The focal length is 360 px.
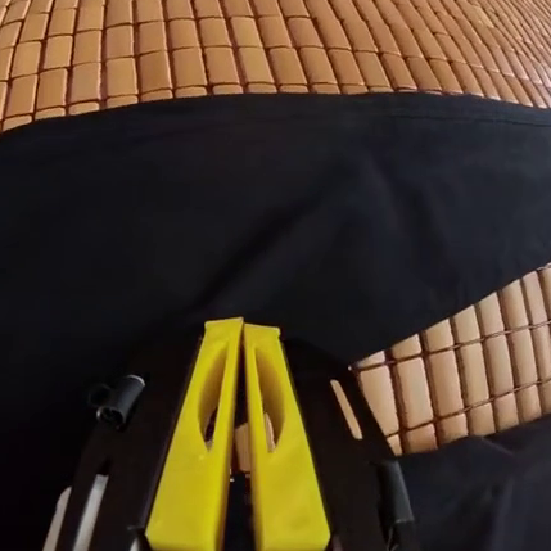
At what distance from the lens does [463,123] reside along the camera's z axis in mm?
252

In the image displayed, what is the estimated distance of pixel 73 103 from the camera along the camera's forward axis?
20.8cm

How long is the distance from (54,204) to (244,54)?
174 millimetres

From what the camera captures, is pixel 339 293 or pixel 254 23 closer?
pixel 339 293

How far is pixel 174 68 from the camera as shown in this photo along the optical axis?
23.0 centimetres

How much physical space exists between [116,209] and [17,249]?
2.26 inches

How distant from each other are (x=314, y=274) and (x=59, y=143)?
162 mm

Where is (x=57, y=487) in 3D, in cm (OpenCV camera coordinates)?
(-10.7, 10.2, 13.7)

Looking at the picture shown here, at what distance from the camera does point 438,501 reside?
16.5 cm

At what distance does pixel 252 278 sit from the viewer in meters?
0.19

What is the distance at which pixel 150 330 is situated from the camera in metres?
0.17

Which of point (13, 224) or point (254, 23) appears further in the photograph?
point (254, 23)

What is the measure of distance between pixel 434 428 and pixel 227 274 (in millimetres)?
151

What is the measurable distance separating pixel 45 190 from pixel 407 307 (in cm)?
21.4

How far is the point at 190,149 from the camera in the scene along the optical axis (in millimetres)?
195

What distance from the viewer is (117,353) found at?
16.3 centimetres

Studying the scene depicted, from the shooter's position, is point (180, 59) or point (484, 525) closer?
point (484, 525)

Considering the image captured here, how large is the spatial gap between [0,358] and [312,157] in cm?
20.5

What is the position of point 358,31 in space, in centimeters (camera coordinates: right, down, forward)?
(7.4, -21.3, 27.5)

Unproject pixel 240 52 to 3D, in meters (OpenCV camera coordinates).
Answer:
(-0.023, -0.167, 0.244)

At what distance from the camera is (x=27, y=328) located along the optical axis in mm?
153
